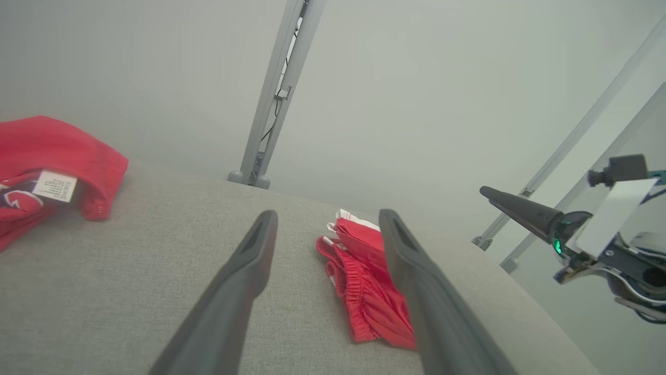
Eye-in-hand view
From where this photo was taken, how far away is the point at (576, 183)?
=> The depth is 0.900 m.
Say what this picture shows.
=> A gripper's two dark fingers reach over a grey surface with red fabric items on it, while another robot arm is visible at the right.
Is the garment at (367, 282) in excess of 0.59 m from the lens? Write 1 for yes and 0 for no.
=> 0
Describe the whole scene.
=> Two red fabric items lie on a grey surface, one at the left with a white label and one crumpled near the gripper fingers in the foreground. Another robot arm with a dark gripper extends in from the right. Behind them are a plain pale wall and metal posts, one with a cable running along it.
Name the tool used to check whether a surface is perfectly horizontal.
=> A spirit level.
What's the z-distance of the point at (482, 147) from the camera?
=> Somewhere near 0.866 m.
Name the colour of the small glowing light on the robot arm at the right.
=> The small light is green.
